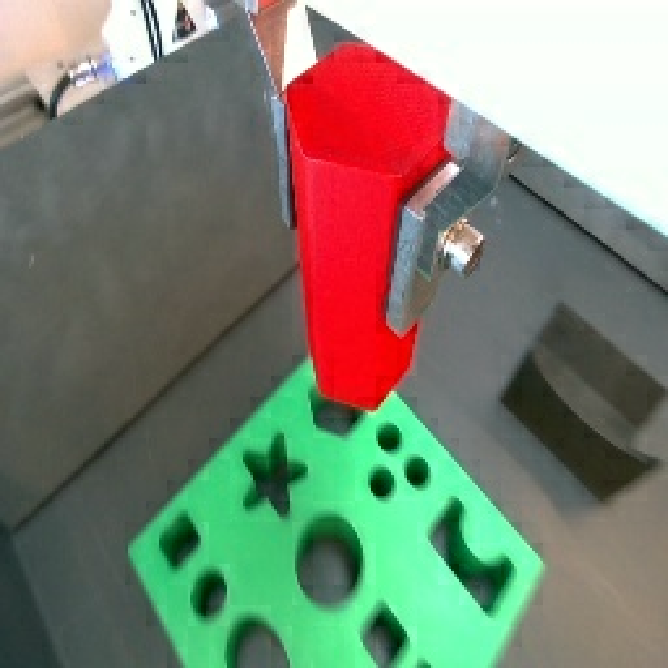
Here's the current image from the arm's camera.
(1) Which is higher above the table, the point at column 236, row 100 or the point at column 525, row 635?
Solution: The point at column 236, row 100 is higher.
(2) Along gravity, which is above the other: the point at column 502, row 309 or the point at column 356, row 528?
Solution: It's the point at column 356, row 528.
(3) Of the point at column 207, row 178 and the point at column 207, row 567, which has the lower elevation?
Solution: It's the point at column 207, row 567.
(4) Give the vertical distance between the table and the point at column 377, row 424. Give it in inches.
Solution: It's 2 inches up.
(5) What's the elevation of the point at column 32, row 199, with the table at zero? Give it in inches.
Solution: It's 6 inches up.
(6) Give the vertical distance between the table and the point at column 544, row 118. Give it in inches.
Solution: It's 13 inches up.
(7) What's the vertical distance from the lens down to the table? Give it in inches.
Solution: The camera is at 15 inches.
